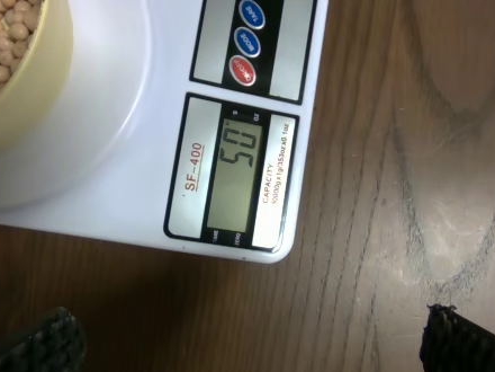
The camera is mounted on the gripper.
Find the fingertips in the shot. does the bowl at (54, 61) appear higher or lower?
higher
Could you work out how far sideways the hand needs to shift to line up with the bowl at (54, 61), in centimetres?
6.9 cm to the left
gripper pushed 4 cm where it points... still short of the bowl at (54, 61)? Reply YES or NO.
YES
